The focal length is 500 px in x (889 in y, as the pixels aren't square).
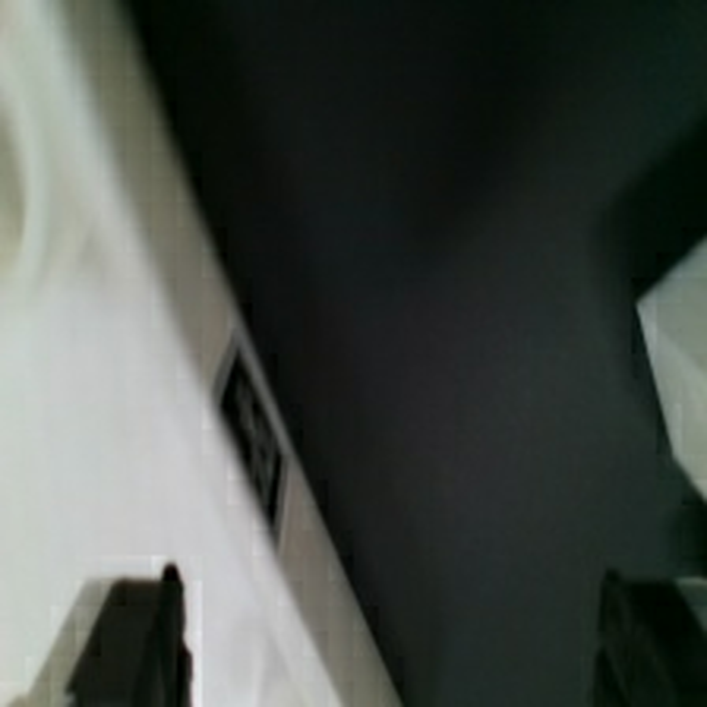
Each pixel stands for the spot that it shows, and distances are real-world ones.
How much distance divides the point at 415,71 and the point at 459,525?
0.239 ft

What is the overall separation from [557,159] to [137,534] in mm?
126

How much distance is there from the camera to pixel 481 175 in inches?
4.97

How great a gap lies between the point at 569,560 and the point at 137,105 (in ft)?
0.451

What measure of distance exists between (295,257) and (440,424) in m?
0.048

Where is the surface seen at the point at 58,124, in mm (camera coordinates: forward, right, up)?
(119, -71, 30)

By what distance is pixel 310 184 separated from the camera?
4.93 inches

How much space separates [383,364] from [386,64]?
0.043 metres

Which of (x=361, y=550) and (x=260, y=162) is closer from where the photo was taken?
(x=260, y=162)

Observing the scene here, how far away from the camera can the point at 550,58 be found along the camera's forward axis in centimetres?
12.1

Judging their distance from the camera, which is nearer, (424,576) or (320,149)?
(320,149)

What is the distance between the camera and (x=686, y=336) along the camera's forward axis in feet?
0.418

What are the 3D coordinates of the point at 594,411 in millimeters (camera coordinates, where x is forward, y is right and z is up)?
(140, 66, -10)

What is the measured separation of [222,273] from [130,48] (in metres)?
0.036

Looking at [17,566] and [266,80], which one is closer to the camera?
[266,80]

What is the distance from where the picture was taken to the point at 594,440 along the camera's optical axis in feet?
0.465

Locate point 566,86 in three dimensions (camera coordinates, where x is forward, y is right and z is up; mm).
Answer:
(122, 51, 36)

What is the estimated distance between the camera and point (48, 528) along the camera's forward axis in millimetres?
139

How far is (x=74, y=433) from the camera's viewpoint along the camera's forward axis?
133mm

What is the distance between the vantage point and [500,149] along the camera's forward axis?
125 millimetres

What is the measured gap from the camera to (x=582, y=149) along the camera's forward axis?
0.125m
